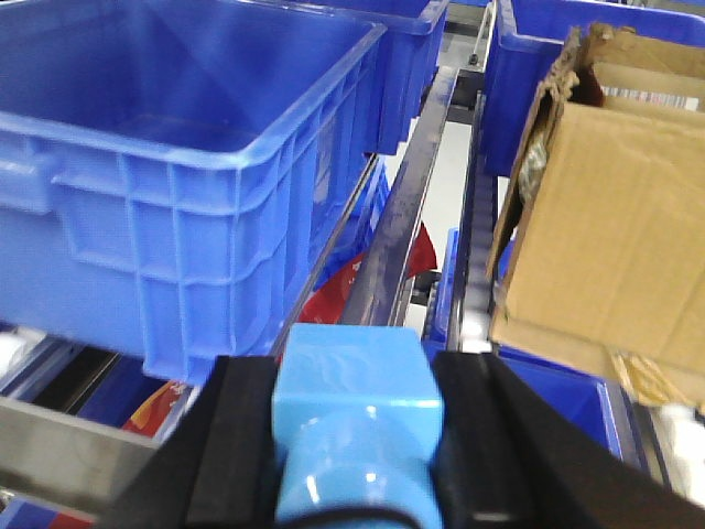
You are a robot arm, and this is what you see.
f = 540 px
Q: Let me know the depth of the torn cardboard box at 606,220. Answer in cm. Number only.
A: 33.9
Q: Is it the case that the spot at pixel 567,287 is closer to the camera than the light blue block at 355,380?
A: no
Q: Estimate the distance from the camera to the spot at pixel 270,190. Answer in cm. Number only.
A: 30.7
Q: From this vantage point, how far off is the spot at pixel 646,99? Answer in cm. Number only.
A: 54.2
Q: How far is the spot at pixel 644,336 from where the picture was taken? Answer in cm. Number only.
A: 36.6
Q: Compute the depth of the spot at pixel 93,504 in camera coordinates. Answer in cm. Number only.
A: 35.5
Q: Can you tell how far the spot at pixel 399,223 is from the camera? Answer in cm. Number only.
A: 52.8
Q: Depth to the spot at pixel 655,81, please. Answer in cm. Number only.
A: 53.9
